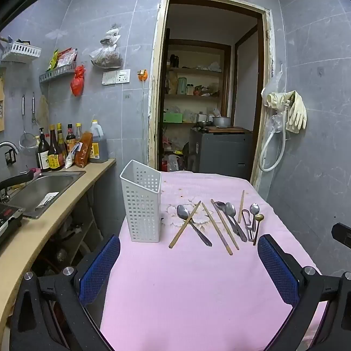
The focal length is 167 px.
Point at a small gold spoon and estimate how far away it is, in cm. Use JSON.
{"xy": [259, 218], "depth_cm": 48.6}
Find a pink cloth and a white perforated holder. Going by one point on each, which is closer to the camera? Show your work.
Pink cloth: pixel (191, 283), depth ≈ 28.2 cm
White perforated holder: pixel (141, 204), depth ≈ 32.9 cm
Comparison: 28.2 < 32.9
Answer: pink cloth
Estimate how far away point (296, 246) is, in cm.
36.9
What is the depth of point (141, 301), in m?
0.234
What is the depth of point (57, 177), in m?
0.682
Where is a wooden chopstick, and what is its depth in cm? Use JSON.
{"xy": [184, 225], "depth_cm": 44.1}
